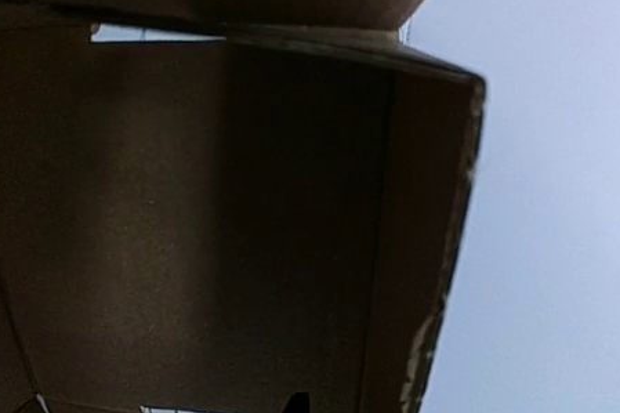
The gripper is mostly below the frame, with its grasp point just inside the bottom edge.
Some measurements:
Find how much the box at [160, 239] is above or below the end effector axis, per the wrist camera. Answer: Up: 1.7 centimetres
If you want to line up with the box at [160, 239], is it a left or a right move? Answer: Left
